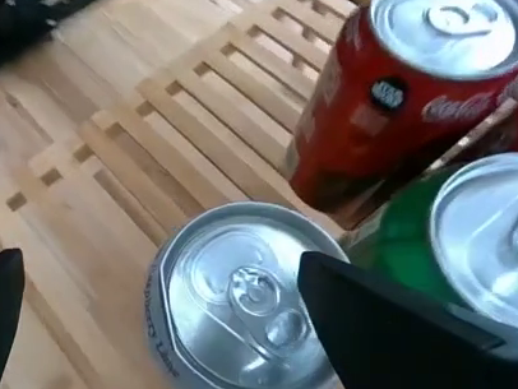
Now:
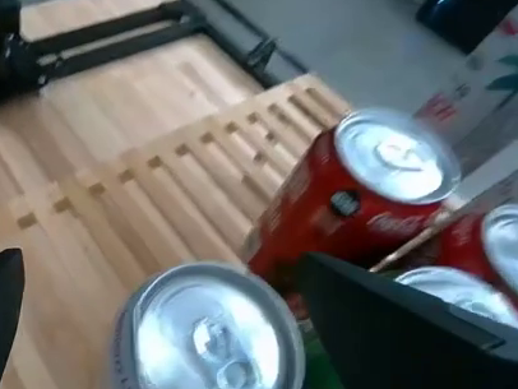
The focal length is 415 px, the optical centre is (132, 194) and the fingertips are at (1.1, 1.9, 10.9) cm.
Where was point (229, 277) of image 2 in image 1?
[265, 214]
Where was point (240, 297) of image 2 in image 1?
[282, 235]
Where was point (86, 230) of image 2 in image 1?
[111, 174]
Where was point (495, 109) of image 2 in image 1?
out of view
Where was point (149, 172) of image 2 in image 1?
[170, 100]
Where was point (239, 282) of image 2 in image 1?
[278, 217]
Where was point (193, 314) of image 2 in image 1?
[229, 265]
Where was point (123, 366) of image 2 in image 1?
[156, 330]
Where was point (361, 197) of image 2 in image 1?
[408, 83]
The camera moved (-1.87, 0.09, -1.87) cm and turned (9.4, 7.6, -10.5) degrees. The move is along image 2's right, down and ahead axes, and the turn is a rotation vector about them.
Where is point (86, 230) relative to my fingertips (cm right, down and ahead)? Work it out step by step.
Same point in image 1: (111, 174)
Lens distortion: small
Without the rotation = (111, 174) rotated by (-9.4, -7.6, 10.5) degrees = (53, 234)
Shift in x = 53 − 86 = -33 px
Pixels from centre = 53 − 132 = -79 px
Depth = (focal length × move right − pixels from centre × move ahead) / shift = (415 × (-1.87) − (-79) × (-1.87)) / (-33) = (-776.05 − 147.73) / (-33) = -923.78 / (-33) = 28.0 cm
Right of the camera = (x − centre x) × depth / focal length = (86 − 132) × 28.0 / 415 = -3.1 cm
Down from the camera = (y − centre y) × depth / focal length = (230 − 194) × 28.0 / 415 = 2.4 cm
Offset = (right, down, depth) − fingertips = (-3.1, 2.4, 28.0) − (1.1, 1.9, 10.9) = (-4.2, 0.5, 17.1) cm
Between the fingers? no
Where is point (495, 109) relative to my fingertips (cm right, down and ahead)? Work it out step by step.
Same point in image 1: out of view, so can't triangulate
Depth by eye ≈ 25.0 cm
Right of the camera ≈ 22.2 cm
Down from the camera ≈ -5.2 cm
Offset = (right, down, depth) − fingertips = (22.2, -5.2, 25.0) − (1.1, 1.9, 10.9) = (21.1, -7.1, 14.1) cm
Between the fingers? no
